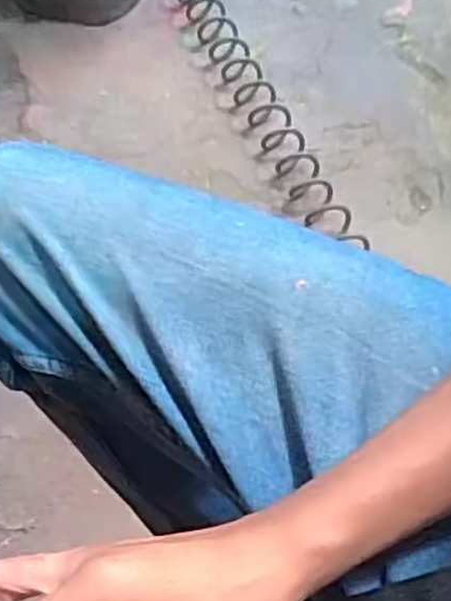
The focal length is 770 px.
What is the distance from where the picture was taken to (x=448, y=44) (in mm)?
1495

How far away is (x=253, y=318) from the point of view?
373 mm

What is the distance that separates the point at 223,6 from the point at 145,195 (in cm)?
108.2

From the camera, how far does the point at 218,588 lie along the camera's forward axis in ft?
0.896

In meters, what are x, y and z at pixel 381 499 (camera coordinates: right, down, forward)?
(0.062, 0.080, 0.301)

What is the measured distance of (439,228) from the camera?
125.0cm

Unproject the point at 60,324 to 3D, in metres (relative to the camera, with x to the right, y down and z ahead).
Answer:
(-0.084, 0.013, 0.386)

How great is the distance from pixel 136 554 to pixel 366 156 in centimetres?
108.9

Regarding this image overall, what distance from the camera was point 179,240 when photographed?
15.10 inches

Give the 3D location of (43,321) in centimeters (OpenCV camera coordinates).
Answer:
(-9.3, 1.2, 38.8)

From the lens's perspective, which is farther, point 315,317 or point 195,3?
point 195,3

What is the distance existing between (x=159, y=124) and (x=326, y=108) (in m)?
0.269

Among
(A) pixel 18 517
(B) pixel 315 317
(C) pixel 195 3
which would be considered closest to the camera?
(B) pixel 315 317

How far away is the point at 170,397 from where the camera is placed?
37.3 centimetres

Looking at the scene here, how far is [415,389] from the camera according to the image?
0.362 metres

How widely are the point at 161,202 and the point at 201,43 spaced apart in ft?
3.507

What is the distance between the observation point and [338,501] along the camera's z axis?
0.988ft

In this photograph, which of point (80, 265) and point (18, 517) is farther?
point (18, 517)

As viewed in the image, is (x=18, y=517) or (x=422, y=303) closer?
(x=422, y=303)

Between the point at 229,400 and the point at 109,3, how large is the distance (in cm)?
121.1

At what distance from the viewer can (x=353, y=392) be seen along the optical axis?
35.9 centimetres

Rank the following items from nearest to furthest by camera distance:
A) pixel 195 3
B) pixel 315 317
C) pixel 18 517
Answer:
pixel 315 317, pixel 18 517, pixel 195 3

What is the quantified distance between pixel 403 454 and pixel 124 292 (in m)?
0.154
